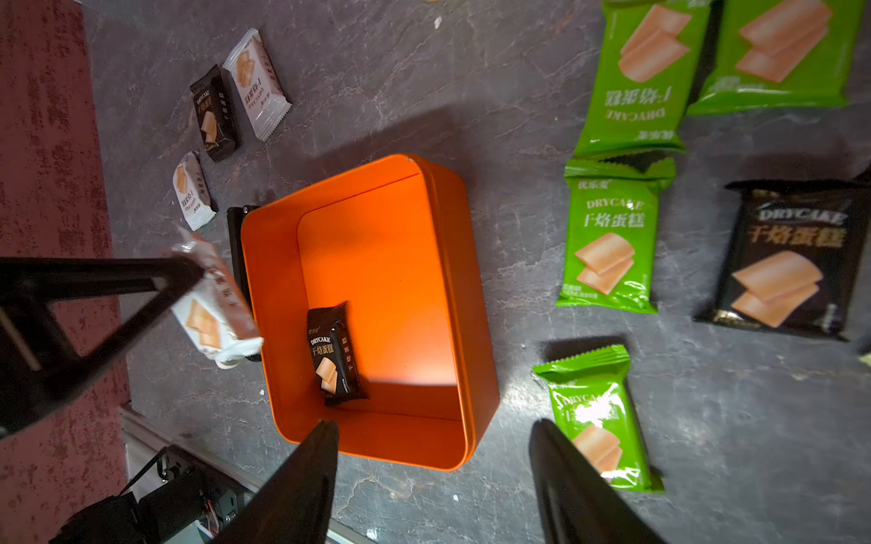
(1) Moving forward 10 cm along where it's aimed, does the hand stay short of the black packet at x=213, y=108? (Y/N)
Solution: Y
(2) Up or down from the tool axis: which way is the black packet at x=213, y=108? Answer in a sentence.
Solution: For pointing at the black packet at x=213, y=108, the required vertical shift in the gripper's own frame is up.
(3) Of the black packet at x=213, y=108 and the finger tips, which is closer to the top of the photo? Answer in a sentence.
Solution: The black packet at x=213, y=108 is nearer the top of the photo than the finger tips.
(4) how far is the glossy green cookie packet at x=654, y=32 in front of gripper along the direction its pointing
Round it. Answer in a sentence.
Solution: Along where the gripper points, the separation between its tips and the glossy green cookie packet at x=654, y=32 is 0.12 m.
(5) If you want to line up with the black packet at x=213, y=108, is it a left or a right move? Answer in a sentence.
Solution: Compared with the jaws, the black packet at x=213, y=108 is off to the left.
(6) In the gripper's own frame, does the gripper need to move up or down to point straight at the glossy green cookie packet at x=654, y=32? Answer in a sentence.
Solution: In the gripper frame, pointing straight at the glossy green cookie packet at x=654, y=32 requires the gripper to move up.
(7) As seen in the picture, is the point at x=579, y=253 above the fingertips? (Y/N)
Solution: Y.
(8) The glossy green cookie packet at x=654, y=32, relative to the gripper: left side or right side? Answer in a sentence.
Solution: Aligning the TCP with the glossy green cookie packet at x=654, y=32 requires a shift to the right.
